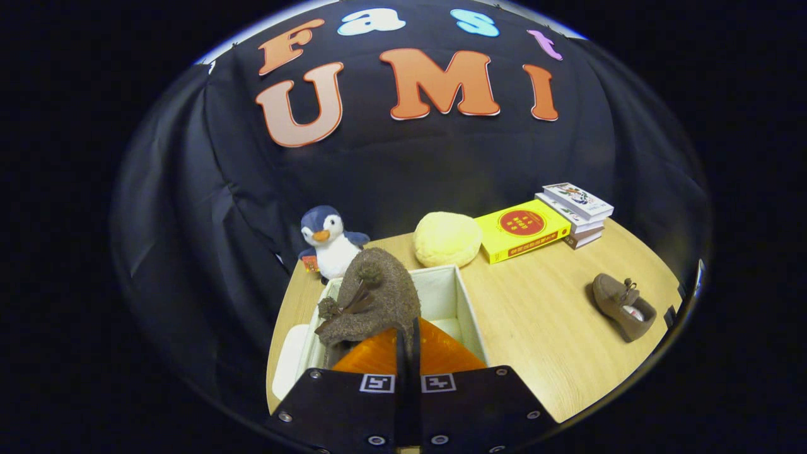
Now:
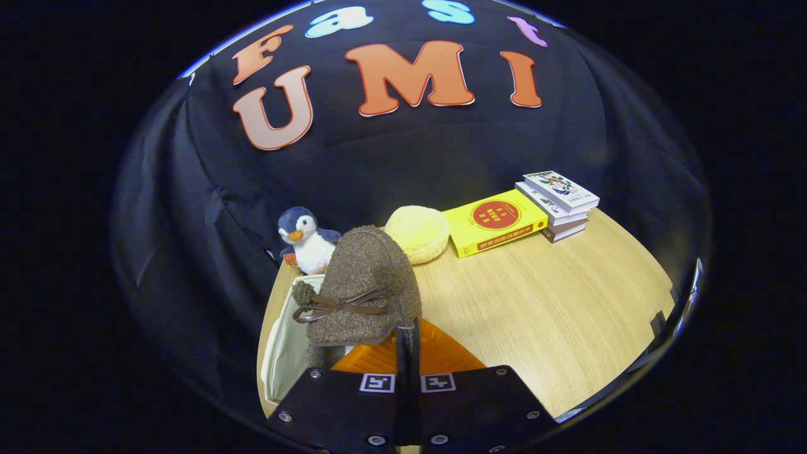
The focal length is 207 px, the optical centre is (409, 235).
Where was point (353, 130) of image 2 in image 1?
[382, 133]
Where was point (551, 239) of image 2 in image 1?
[573, 246]
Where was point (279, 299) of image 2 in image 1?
[295, 303]
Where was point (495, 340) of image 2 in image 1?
[536, 340]
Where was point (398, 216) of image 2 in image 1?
[428, 221]
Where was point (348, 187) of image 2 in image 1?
[372, 191]
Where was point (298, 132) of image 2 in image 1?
[325, 130]
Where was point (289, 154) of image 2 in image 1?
[311, 153]
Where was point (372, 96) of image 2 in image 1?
[404, 100]
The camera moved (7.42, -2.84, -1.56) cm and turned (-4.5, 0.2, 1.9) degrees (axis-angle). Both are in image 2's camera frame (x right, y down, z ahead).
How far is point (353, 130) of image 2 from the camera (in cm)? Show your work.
Same point in image 1: (382, 133)
Lens distortion: too large to triangulate
Depth by eye ≈ 52.8 cm
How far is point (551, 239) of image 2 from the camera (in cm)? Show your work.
Same point in image 1: (573, 246)
Lens distortion: too large to triangulate
Depth by eye ≈ 46.2 cm
